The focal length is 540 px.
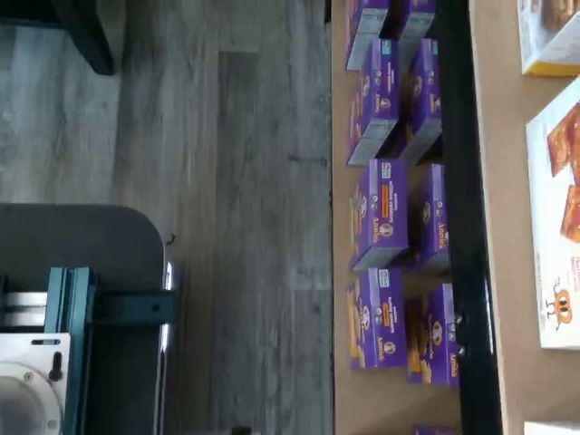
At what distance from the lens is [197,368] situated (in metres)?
0.977

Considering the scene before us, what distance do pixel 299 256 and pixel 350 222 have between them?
14.1 centimetres

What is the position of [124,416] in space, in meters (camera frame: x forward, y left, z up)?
(0.647, 0.204, -0.222)

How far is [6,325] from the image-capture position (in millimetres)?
639

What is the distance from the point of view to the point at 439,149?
0.971 meters

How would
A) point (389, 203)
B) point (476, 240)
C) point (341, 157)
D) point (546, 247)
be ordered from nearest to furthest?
1. point (546, 247)
2. point (476, 240)
3. point (389, 203)
4. point (341, 157)

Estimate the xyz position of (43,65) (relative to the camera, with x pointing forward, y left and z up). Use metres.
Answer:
(1.132, 0.524, 0.332)

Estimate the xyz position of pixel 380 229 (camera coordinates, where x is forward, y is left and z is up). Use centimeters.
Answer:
(79.5, -12.0, -0.3)

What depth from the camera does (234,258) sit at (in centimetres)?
103.8

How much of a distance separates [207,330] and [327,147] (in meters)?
0.434

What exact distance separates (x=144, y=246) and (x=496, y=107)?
1.574 feet

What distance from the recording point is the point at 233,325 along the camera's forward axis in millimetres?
1002

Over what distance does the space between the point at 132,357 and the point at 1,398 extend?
154 mm

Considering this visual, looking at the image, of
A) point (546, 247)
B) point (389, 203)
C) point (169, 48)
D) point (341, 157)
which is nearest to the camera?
point (546, 247)

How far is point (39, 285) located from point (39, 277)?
1.0cm

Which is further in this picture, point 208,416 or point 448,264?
point 208,416

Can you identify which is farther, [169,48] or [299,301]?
[169,48]

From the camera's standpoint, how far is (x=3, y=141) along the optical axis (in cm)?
107.9

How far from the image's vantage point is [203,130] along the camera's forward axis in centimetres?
110.9

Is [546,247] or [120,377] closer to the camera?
[546,247]

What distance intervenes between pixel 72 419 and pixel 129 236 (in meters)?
0.225

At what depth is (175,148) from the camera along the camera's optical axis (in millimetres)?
1094

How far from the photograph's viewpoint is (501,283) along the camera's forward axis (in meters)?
0.325
